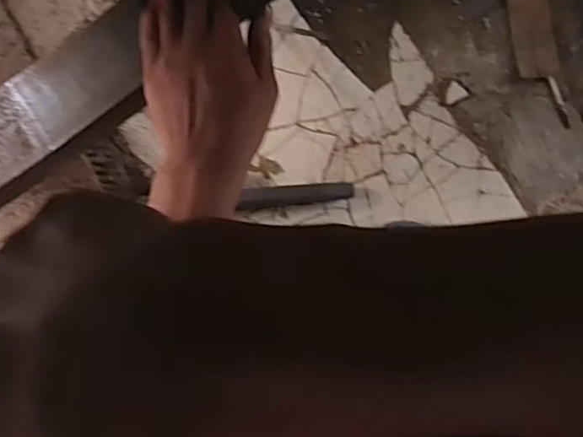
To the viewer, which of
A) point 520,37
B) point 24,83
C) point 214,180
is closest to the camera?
point 214,180

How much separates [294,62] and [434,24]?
17.1 centimetres

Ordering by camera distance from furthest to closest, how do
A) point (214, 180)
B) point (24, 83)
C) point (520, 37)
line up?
point (520, 37)
point (24, 83)
point (214, 180)

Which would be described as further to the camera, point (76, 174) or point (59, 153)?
point (76, 174)

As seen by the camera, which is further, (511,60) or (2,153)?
(511,60)

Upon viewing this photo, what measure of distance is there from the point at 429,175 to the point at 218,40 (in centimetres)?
35.4

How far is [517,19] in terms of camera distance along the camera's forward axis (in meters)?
0.651

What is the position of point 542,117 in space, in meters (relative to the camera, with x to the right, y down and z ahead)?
(0.286, -0.116, 0.652)

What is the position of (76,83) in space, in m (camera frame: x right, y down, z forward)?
(-0.157, -0.099, 0.422)

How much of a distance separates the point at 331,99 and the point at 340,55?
56 millimetres

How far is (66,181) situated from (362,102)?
0.354 meters

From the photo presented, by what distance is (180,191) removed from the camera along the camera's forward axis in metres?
0.356

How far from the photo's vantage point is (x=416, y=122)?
0.664 meters

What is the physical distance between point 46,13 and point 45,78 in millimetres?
305

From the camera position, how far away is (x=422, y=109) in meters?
0.666

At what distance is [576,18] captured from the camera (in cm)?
65.0

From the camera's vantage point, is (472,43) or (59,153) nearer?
(59,153)

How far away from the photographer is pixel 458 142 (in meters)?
0.657

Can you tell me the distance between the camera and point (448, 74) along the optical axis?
2.176ft

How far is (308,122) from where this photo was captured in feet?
2.190

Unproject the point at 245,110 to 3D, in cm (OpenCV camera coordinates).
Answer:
(-2.9, -7.0, 37.1)

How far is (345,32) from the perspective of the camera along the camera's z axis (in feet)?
2.209
